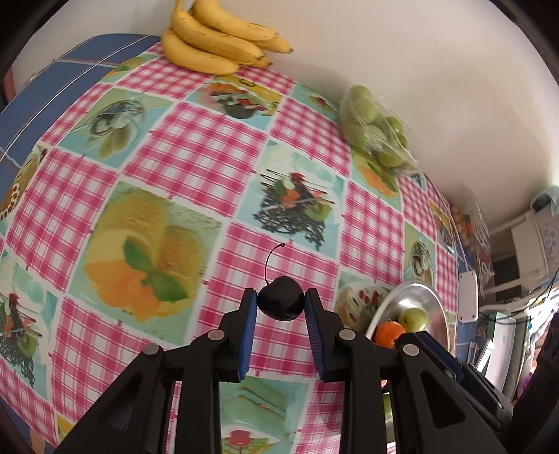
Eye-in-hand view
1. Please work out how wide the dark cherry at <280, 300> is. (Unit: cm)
2.6 centimeters.
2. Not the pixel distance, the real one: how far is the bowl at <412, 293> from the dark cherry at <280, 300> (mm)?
228 millimeters.
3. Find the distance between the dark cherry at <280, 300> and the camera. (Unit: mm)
119 millimeters.
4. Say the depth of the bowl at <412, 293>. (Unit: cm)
24.8 centimeters.
